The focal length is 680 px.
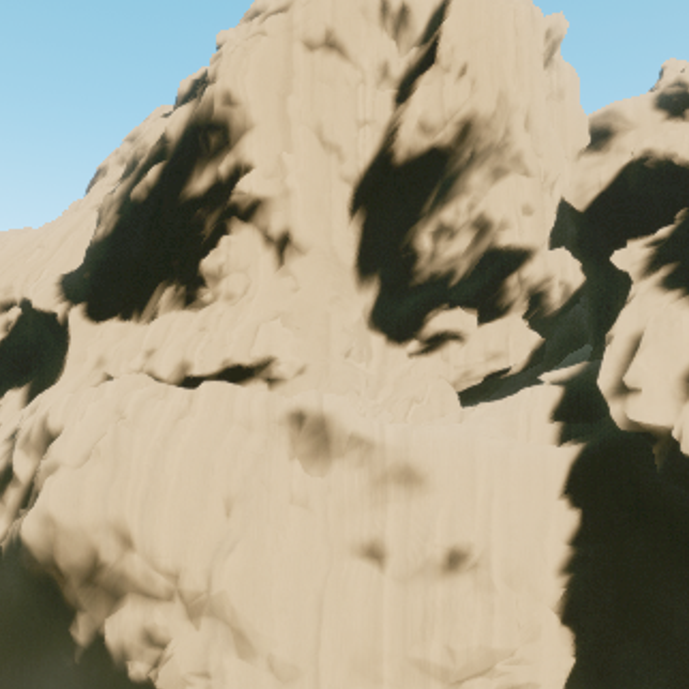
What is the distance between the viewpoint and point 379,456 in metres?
23.7

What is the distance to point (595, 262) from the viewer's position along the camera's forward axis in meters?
42.5

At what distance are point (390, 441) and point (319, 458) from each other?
2.45 metres

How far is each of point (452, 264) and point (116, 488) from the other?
67.2 ft

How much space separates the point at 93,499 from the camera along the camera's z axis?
853 inches

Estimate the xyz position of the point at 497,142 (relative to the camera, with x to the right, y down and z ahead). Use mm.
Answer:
(7074, -9669, 32960)

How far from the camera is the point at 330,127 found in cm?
2937

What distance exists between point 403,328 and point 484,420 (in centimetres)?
1193

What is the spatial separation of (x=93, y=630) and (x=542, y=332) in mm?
29981

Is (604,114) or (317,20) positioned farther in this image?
(604,114)

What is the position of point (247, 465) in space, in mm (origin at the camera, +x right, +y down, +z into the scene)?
(-3325, 3952, 22818)

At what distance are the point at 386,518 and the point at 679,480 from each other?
8822 mm

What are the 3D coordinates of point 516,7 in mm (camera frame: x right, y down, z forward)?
(7876, -15778, 32140)

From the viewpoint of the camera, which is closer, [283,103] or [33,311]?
[283,103]

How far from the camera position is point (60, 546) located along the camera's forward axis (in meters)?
21.8

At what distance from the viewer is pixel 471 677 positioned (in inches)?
868

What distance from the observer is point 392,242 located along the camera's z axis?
33.2 metres

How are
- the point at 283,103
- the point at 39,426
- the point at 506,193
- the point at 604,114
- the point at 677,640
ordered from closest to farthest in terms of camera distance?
the point at 677,640, the point at 39,426, the point at 283,103, the point at 506,193, the point at 604,114

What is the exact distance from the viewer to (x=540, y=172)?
1437 inches

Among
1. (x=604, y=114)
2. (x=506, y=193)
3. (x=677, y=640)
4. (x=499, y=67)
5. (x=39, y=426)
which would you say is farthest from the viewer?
(x=604, y=114)

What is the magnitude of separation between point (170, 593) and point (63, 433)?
6732 millimetres

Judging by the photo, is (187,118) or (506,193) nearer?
(187,118)

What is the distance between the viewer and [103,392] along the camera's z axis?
25173 millimetres
